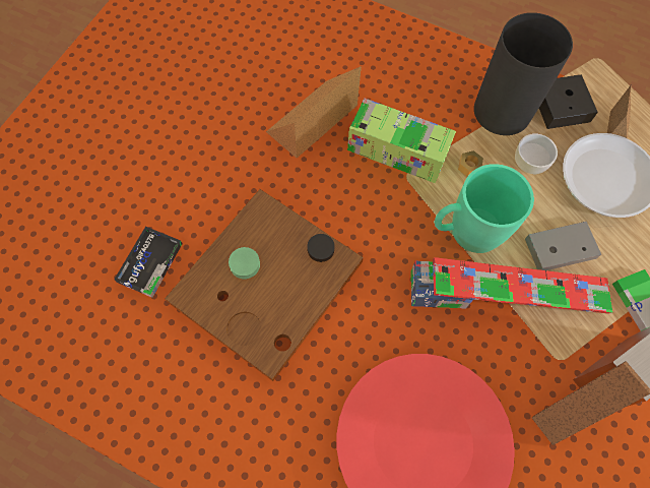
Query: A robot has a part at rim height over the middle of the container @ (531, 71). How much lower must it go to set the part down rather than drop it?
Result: approx. 153 mm
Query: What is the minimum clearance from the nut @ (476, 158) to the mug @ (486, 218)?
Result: approx. 47 mm
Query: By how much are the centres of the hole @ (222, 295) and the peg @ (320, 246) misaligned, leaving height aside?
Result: approx. 149 mm
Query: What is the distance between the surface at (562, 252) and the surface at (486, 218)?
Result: approx. 114 mm
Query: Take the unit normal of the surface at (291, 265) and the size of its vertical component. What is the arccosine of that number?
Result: approx. 0 degrees
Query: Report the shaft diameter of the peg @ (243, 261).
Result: approx. 42 mm
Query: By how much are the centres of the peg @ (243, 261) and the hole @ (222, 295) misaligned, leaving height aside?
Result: approx. 53 mm
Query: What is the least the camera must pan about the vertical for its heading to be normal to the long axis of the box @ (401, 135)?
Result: approx. 23 degrees
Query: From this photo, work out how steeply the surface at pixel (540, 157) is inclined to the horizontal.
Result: approx. 0 degrees
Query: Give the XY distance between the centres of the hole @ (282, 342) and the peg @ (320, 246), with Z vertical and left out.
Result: approx. 141 mm
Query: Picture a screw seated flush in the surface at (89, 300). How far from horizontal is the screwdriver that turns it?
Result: approx. 90 degrees
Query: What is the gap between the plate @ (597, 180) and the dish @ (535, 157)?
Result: approx. 12 mm
